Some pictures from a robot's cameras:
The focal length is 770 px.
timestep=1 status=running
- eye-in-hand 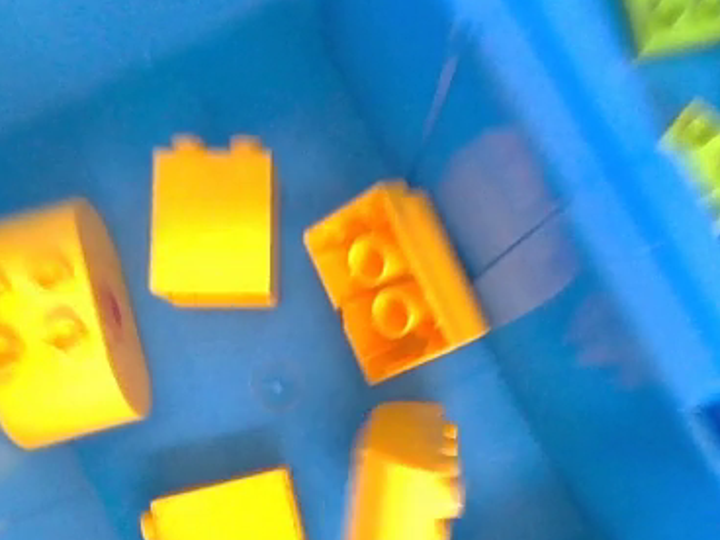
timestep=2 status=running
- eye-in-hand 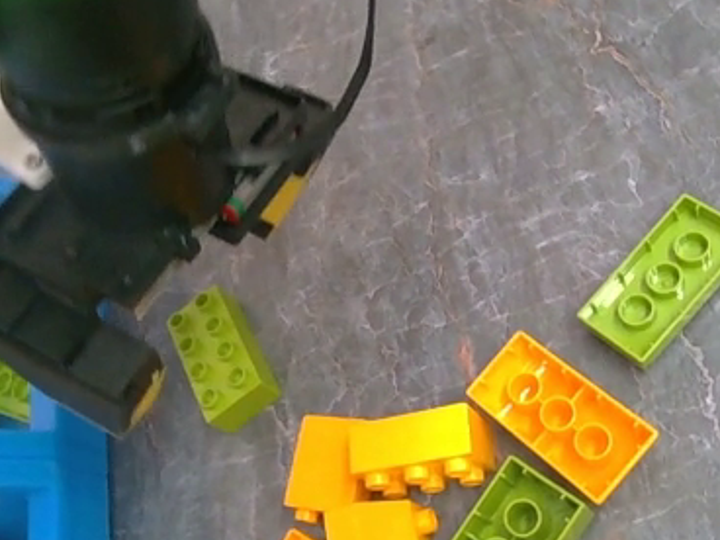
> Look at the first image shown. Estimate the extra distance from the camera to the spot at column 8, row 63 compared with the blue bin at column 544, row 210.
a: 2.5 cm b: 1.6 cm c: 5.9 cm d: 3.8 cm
c
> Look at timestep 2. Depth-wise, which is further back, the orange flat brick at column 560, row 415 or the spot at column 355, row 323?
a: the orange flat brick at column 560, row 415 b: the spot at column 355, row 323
b
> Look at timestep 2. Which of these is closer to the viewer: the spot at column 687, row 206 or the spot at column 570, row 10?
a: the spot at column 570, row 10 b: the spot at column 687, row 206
b
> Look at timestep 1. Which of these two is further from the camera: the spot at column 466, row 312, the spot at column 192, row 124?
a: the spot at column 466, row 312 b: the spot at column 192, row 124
b
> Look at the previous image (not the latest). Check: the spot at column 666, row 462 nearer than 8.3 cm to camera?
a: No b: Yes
a
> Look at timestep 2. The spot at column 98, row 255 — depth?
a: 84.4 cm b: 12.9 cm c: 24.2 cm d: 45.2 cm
c
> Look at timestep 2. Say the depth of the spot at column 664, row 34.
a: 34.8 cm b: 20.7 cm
a
